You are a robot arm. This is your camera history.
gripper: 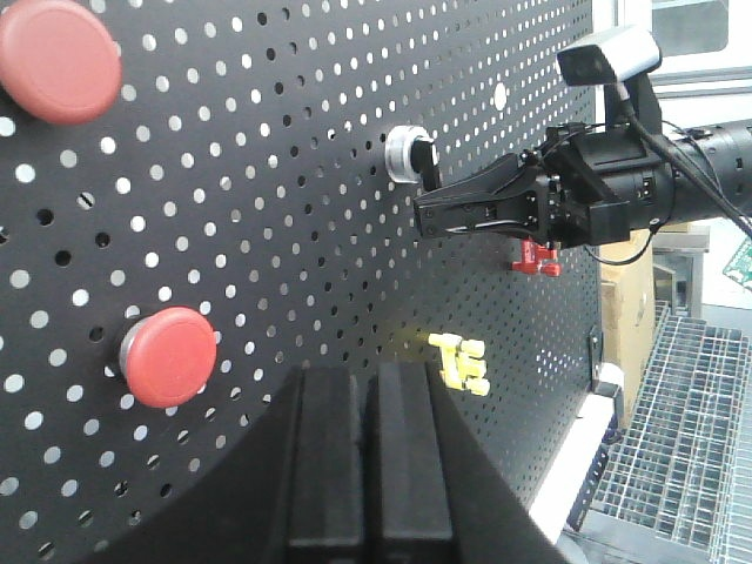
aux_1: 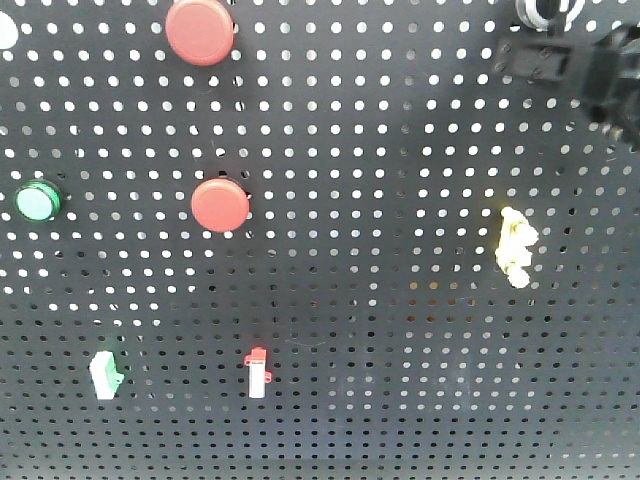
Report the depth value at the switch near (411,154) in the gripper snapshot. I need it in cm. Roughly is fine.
Roughly 36 centimetres from the viewpoint.
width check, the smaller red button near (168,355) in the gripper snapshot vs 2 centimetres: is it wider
Yes
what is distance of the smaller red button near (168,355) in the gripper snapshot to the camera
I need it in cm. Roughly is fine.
Approximately 23 centimetres.
